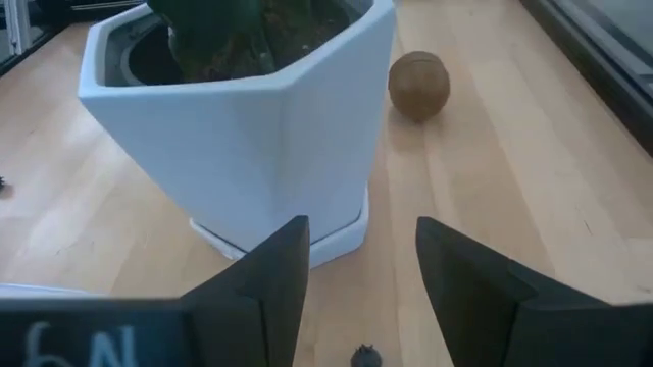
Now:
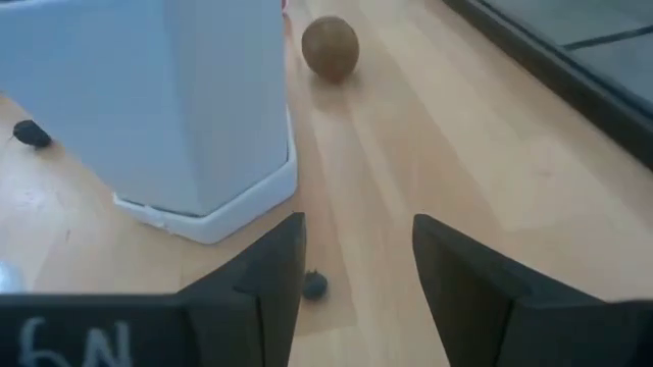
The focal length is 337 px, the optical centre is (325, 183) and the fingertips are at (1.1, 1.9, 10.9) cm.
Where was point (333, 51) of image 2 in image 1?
[421, 93]
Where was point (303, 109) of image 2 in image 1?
[380, 151]
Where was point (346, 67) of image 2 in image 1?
[432, 108]
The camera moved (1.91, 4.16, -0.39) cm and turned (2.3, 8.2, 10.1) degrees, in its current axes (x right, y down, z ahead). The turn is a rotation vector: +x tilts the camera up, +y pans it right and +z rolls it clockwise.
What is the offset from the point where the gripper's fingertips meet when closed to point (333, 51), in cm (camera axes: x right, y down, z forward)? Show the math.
Match in image 1: (421, 93)
Lens distortion: small
Corrected for the turn = (421, 93) rotated by (-2.3, -8.2, -10.1) degrees = (355, 99)
Disparity in y = 99 − 51 = 48 px
Pixels from centre = 99 − 183 = -84 px
Depth = (focal length × move down − pixels from centre × move ahead) / disparity = (337 × 4.16 − (-84) × (-0.39)) / 48 = (1401.92 − 32.76) / 48 = 1369.16 / 48 = 28.5 cm
Right of the camera = (x − centre x) × depth / focal length = (333 − 325) × 28.5 / 337 = 0.7 cm
Down from the camera = (y − centre y) × depth / focal length = (51 − 183) × 28.5 / 337 = -11.2 cm
From the fingertips = (right, down, depth) − fingertips = (0.7, -11.2, 28.5) − (1.1, 1.9, 10.9) = (-0.4, -13.1, 17.6) cm
Is that point where the fingertips would close? no
